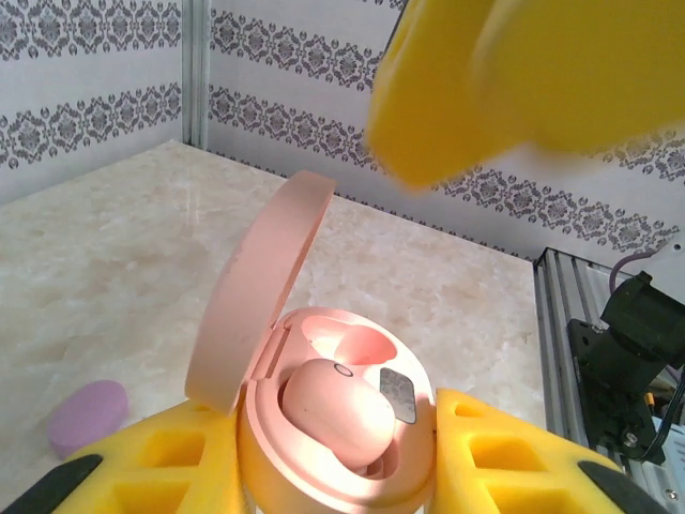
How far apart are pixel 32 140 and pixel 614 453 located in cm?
79.3

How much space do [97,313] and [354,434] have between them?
435 millimetres

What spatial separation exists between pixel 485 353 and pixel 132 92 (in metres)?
0.686

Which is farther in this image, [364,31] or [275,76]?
[275,76]

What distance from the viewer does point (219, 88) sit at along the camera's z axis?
0.825 metres

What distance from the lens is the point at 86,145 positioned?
0.656 metres

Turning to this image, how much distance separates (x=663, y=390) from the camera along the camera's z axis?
0.496 metres

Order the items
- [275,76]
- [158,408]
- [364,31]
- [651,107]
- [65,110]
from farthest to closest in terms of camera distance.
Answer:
1. [275,76]
2. [364,31]
3. [65,110]
4. [158,408]
5. [651,107]

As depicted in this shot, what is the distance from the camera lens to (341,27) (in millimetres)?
698

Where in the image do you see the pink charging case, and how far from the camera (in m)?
(420, 473), 0.071 m

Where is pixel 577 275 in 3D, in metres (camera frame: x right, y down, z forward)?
(0.398, 0.025, 0.687)

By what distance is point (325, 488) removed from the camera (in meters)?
0.065

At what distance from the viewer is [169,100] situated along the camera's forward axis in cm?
79.7

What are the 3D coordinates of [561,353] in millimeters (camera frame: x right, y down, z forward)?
(279, 115, 516)

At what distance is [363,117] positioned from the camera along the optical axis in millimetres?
757

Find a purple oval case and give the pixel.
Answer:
(87, 416)

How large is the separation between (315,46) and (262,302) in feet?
2.505

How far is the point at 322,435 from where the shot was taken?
0.229ft

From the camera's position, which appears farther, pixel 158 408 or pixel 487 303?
pixel 487 303
